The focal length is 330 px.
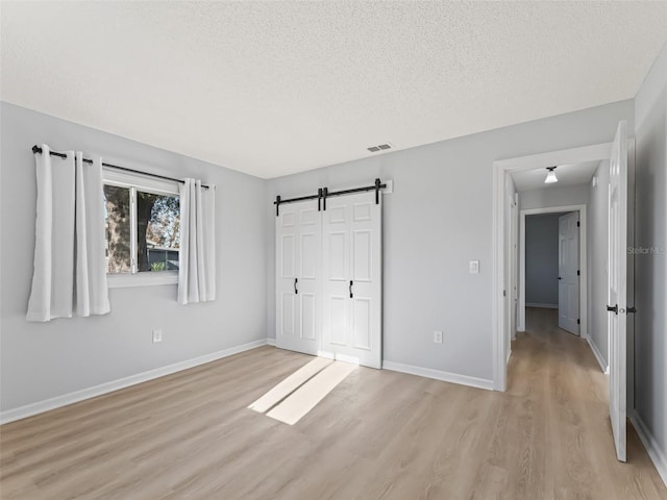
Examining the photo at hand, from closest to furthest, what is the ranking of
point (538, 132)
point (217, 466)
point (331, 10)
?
point (331, 10) → point (217, 466) → point (538, 132)

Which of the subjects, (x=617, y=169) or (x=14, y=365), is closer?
(x=617, y=169)

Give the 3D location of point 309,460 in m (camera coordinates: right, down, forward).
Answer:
(-0.15, 1.33, 2.08)

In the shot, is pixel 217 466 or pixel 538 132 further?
pixel 538 132

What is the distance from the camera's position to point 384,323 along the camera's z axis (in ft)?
12.7

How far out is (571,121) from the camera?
2.83m

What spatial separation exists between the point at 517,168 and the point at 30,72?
3906mm

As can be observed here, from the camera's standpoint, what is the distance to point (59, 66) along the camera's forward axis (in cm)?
216

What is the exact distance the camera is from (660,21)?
5.83ft

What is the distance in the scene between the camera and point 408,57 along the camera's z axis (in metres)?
2.07

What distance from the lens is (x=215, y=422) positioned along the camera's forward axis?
8.46ft

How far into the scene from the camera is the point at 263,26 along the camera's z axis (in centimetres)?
180

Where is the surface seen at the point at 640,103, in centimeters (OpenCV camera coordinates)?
(229, -109, 246)

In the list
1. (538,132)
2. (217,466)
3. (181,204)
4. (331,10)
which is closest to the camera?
(331,10)

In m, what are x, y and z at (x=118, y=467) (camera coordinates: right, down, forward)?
(-1.32, 1.33, 2.02)

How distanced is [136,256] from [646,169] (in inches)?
177

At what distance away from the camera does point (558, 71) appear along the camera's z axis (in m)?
2.22

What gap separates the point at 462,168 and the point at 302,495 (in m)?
3.08

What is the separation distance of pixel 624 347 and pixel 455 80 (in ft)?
6.75

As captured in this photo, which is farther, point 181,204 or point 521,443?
point 181,204

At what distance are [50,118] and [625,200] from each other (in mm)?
4438

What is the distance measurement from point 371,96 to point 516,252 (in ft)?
13.7

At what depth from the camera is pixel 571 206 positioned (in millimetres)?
5410
